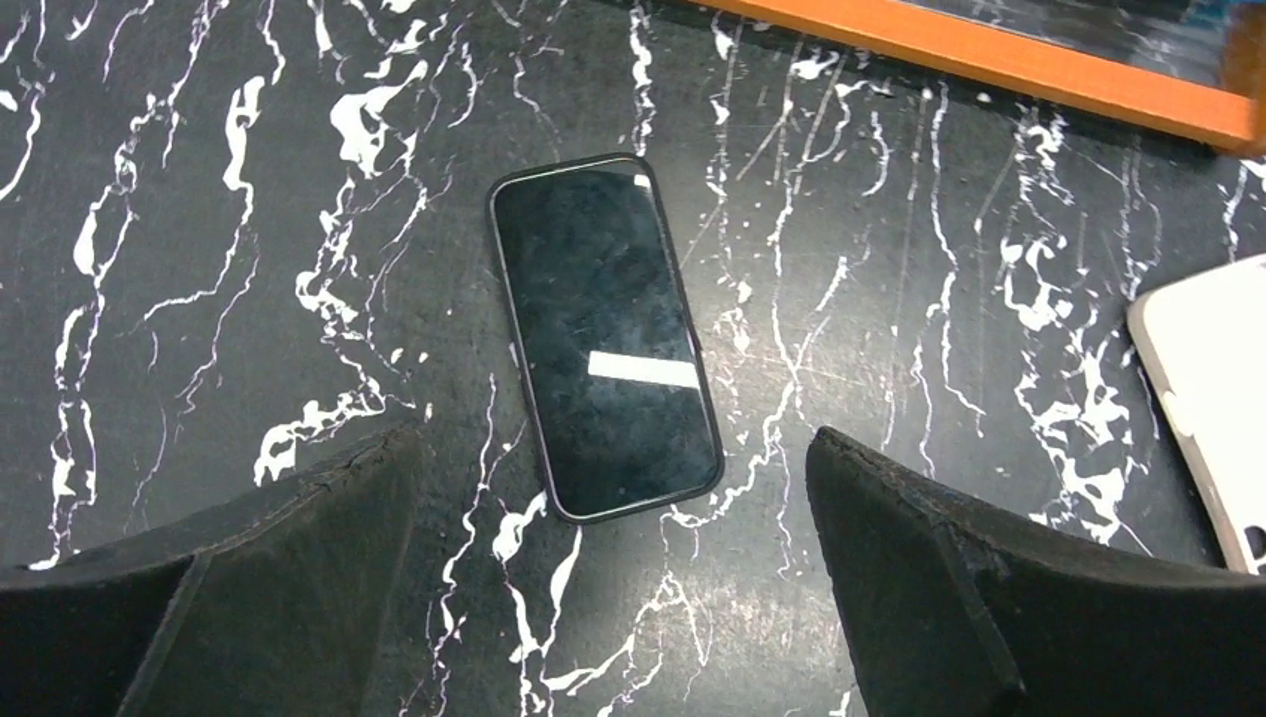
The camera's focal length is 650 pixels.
Ignore everything else; how wide is the phone at <603, 332>?
a. 6 inches
b. 3 inches
-> b. 3 inches
How far away from the viewer does the phone at <603, 332> sit?
a. 11 inches
b. 7 inches
-> a. 11 inches
From the camera, how far is the beige case at <1198, 320>?
a. 11 inches
b. 7 inches
-> a. 11 inches
How long is the phone at <603, 332>, as best you can tell?
-> 6 inches
